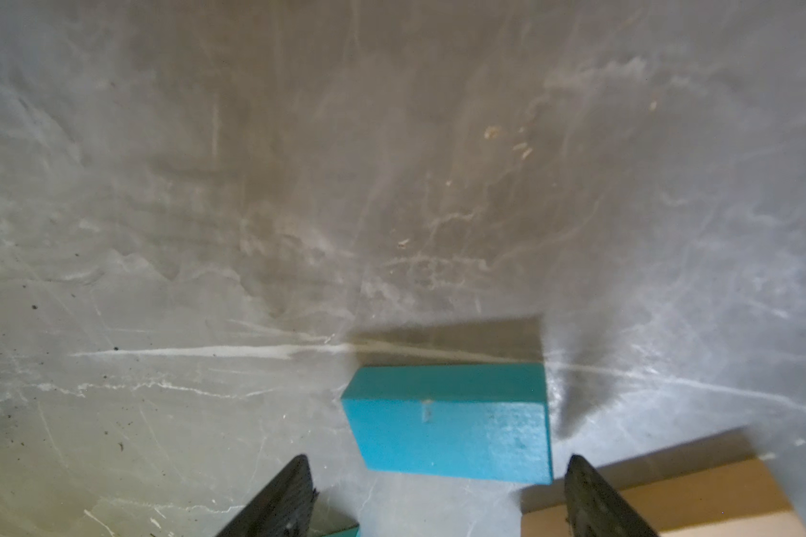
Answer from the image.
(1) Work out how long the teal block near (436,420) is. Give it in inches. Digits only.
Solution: 2.4
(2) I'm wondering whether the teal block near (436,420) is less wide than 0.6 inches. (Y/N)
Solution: N
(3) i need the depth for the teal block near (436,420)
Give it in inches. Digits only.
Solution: 3.7
